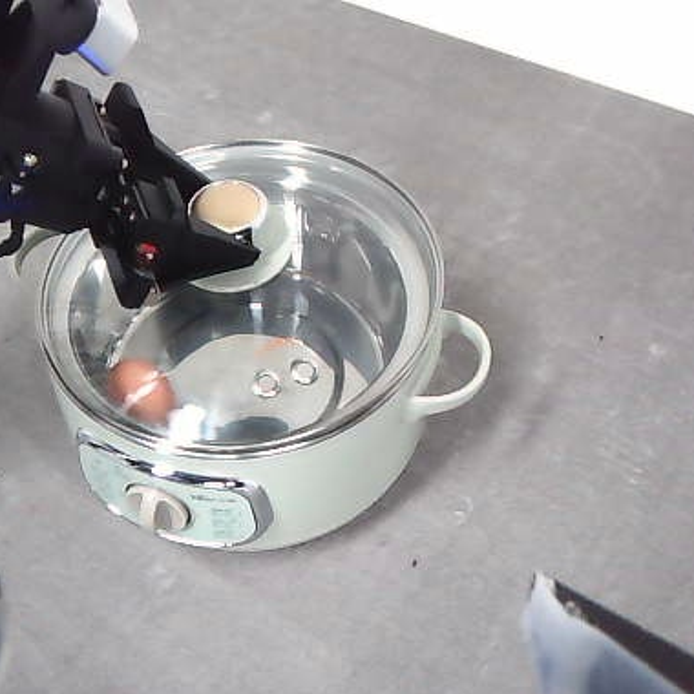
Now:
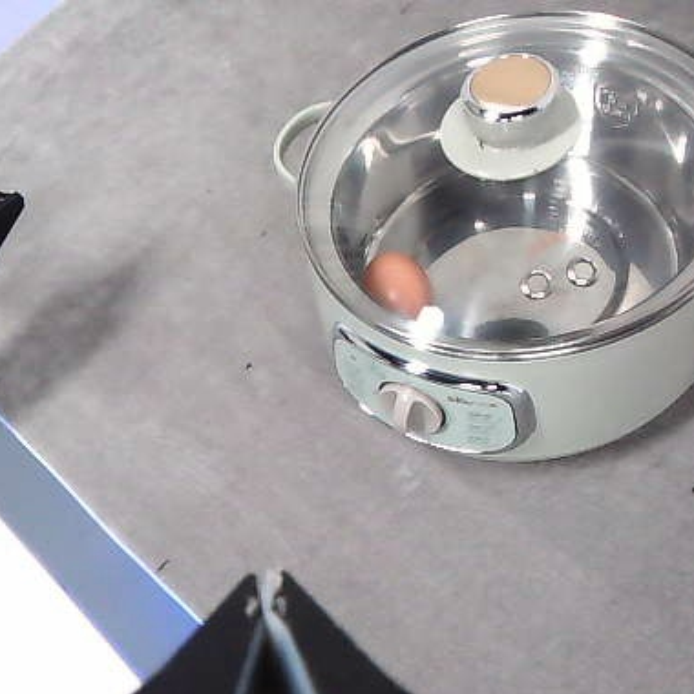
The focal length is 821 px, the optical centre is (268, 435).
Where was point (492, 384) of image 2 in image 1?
[230, 481]
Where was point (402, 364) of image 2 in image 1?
[146, 466]
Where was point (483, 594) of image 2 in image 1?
[239, 683]
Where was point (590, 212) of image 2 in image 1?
[309, 319]
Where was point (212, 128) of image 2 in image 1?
out of view
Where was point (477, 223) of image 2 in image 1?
[212, 331]
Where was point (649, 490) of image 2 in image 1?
[378, 567]
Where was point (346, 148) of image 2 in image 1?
[81, 264]
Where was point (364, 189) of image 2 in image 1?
[100, 302]
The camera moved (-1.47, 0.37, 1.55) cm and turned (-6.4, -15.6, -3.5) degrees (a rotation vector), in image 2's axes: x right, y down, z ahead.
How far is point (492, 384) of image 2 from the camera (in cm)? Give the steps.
Same point in image 1: (230, 481)
Lens distortion: small
Without the rotation = (230, 481) rotated by (6.4, 15.6, 3.5) degrees = (457, 393)
Shift in x = 457 - 492 = -35 px
Pixels from centre = 457 - 268 = 189 px
Depth = (focal length * move right - pixels from centre * move ahead) / shift = (821 * (-1.47) - 189 * 1.55) / (-35) = (-1206.87 - 292.95) / (-35) = -1499.82 / (-35) = 42.9 cm
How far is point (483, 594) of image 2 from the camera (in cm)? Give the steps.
Same point in image 1: (239, 683)
Lens distortion: small
Without the rotation = (239, 683) rotated by (6.4, 15.6, 3.5) degrees = (452, 595)
Shift in x = 452 - 483 = -31 px
Pixels from centre = 452 - 268 = 184 px
Depth = (focal length * move right - pixels from centre * move ahead) / shift = (821 * (-1.47) - 184 * 1.55) / (-31) = (-1206.87 - 285.2) / (-31) = -1492.07 / (-31) = 48.1 cm
